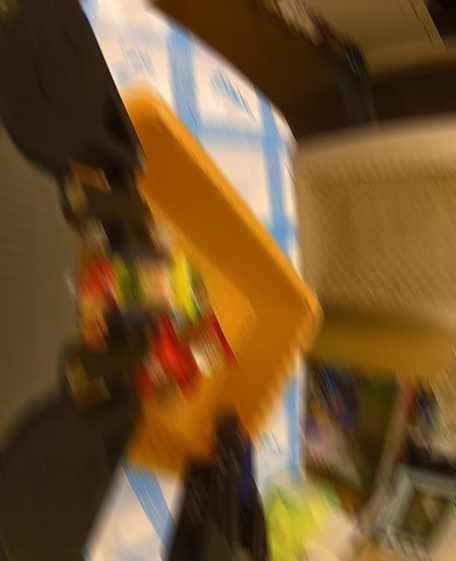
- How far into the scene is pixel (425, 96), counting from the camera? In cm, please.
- Roughly 187.0 cm.
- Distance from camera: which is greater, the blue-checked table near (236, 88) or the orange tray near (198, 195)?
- The blue-checked table.
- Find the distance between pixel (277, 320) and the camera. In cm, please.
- Roughly 32.2 cm.
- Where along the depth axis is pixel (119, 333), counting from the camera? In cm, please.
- Roughly 9.5 cm.
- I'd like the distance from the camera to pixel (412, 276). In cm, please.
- Roughly 79.0 cm.
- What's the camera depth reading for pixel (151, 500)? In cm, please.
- Roughly 26.2 cm.
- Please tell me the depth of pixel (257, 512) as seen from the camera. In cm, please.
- Roughly 17.3 cm.
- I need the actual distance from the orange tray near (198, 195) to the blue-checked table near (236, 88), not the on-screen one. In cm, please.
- Roughly 17.1 cm.
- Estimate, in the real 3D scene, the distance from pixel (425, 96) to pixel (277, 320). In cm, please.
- Roughly 276.7 cm.
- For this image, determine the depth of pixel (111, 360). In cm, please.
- Roughly 7.7 cm.
